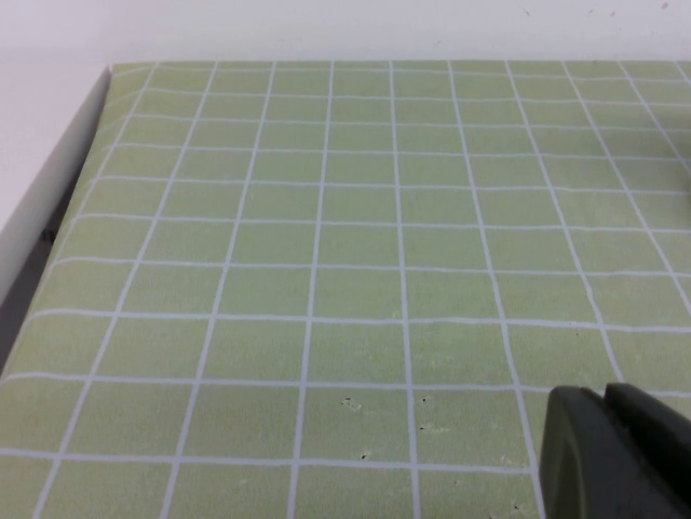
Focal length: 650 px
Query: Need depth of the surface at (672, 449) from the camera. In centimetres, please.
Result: ~8.9cm
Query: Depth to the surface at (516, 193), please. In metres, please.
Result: ~0.405m
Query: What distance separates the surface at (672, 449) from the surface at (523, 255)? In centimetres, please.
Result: ~28.0cm
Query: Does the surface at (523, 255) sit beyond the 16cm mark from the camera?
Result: Yes
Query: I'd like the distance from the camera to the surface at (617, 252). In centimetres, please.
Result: ~36.4cm
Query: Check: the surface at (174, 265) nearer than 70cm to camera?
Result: Yes
